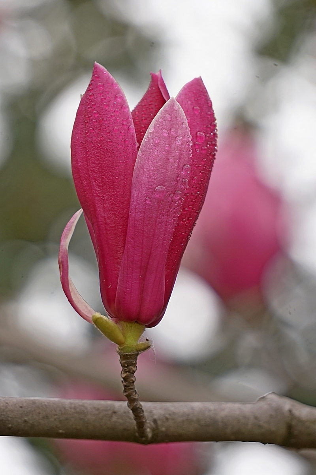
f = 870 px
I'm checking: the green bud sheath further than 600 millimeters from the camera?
No
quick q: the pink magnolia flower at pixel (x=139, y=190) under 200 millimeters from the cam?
No
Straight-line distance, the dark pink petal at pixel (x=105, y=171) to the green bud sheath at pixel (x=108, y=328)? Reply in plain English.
Straight-line distance, the dark pink petal at pixel (x=105, y=171) to the green bud sheath at pixel (x=108, y=328): 46 millimeters.
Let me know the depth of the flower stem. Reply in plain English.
The z-distance from the camera to the flower stem is 261 millimeters.
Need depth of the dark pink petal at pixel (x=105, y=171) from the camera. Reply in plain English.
The z-distance from the camera to the dark pink petal at pixel (x=105, y=171) is 251 millimeters.
